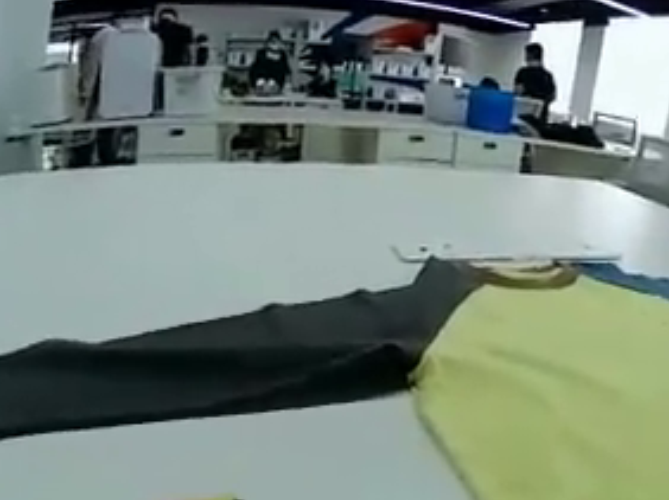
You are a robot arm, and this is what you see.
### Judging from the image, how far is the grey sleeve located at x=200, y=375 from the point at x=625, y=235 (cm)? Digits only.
64.4

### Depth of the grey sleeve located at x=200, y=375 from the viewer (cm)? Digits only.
29.8

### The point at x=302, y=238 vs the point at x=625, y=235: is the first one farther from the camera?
no

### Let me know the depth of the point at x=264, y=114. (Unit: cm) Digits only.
253.3

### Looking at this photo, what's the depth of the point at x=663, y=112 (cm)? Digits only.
436.4

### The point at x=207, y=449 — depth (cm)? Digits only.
24.0

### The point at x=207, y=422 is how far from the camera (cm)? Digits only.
26.0

